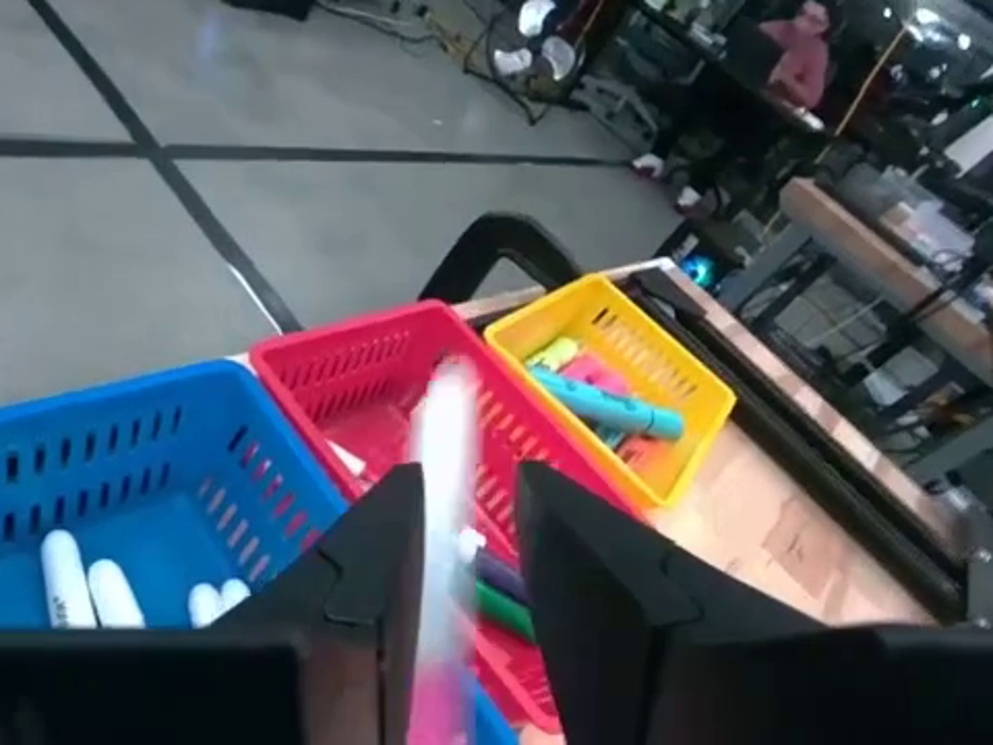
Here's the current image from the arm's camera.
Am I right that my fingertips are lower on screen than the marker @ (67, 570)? No.
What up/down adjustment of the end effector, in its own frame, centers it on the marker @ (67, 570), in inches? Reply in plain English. The up/down move of the end effector in its own frame that lines it up with the marker @ (67, 570) is 2.4 inches down.
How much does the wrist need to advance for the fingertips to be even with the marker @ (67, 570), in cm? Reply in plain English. The axial distance from the jaws to the marker @ (67, 570) is 6.5 centimeters.
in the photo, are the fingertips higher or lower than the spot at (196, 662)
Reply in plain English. In the photo, the fingertips appear higher than the spot at (196, 662).
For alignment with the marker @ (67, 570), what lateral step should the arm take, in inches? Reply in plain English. The lateral offset of the marker @ (67, 570) from the gripper fingertips is 4.3 inches left.
